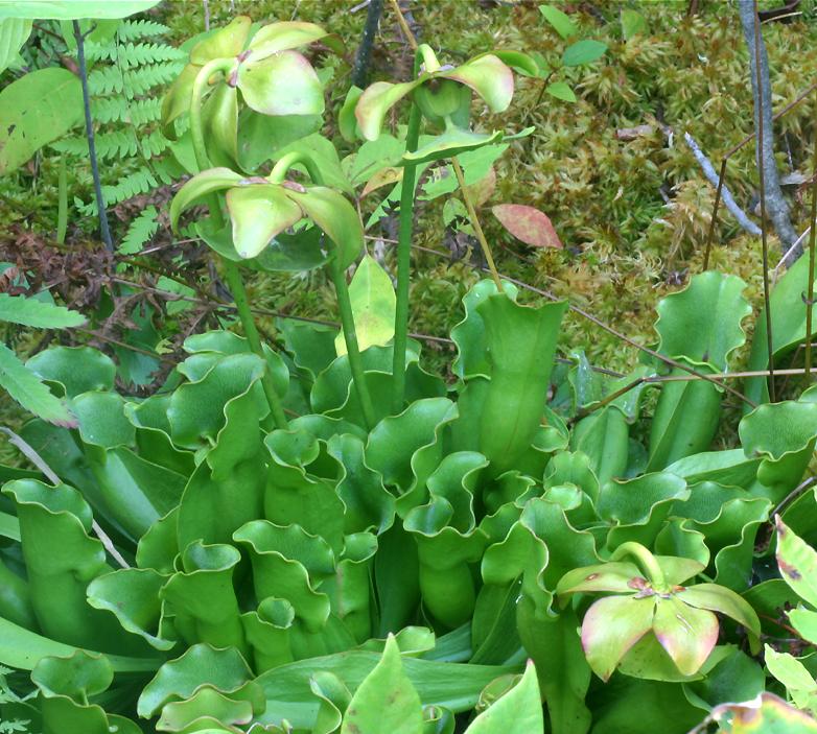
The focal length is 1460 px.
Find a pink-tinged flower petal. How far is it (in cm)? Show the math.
Pixel: (290, 38)
Edges: (250, 42), (336, 36)
Apparent size = √((336 − 250)² + (42 − 36)²) = 86 px
Physical size ≈ 2.7 cm
Depth = focal length × physical size ÷ apparent size = 1460 × 2.7 ÷ 86 = 45.8 cm
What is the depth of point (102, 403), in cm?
51.7
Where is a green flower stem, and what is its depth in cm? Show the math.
Pixel: (218, 221)
Edges: (200, 71), (278, 425)
Apparent size = √((278 − 200)² + (425 − 71)²) = 362 px
Physical size ≈ 12.0 cm
Depth = focal length × physical size ÷ apparent size = 1460 × 12.0 ÷ 362 = 48.4 cm
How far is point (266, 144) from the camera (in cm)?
46.8
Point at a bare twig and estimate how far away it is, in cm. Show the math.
Pixel: (90, 140)
Edges: (75, 21), (109, 251)
Apparent size = √((109 − 75)² + (251 − 21)²) = 232 px
Physical size ≈ 9.6 cm
Depth = focal length × physical size ÷ apparent size = 1460 × 9.6 ÷ 232 = 60.4 cm
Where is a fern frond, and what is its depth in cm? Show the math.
Pixel: (102, 144)
Edges: (53, 147), (138, 143)
Apparent size = √((138 − 53)² + (147 − 143)²) = 85 px
Physical size ≈ 3.6 cm
Depth = focal length × physical size ÷ apparent size = 1460 × 3.6 ÷ 85 = 61.8 cm
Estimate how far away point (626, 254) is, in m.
0.696
